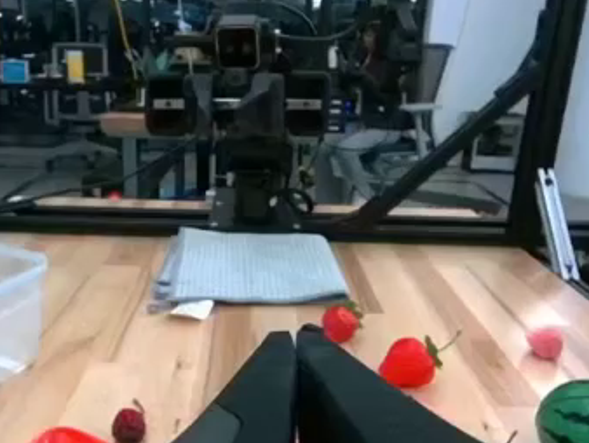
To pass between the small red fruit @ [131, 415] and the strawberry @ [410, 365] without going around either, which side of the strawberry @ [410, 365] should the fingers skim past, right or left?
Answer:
left
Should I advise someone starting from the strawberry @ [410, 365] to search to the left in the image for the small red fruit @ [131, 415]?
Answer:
yes
